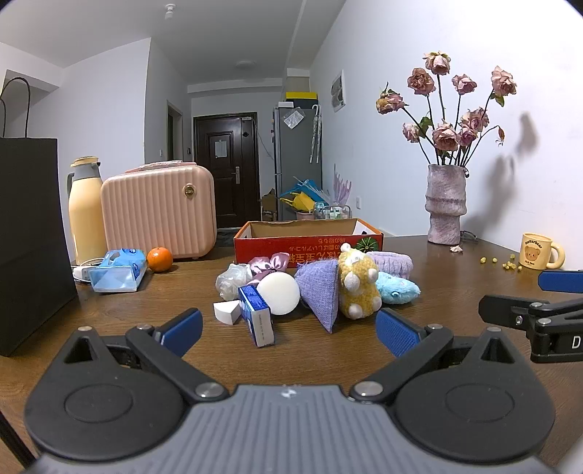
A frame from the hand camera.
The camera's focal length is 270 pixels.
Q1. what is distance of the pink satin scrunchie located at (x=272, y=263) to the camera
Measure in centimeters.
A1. 45.9

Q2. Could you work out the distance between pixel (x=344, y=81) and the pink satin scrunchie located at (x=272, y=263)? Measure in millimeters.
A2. 2267

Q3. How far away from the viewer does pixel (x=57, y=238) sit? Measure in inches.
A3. 15.3

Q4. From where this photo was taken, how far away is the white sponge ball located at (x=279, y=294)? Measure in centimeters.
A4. 37.5

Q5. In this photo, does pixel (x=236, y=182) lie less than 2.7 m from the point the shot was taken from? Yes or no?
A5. no

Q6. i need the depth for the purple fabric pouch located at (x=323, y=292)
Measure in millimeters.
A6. 350

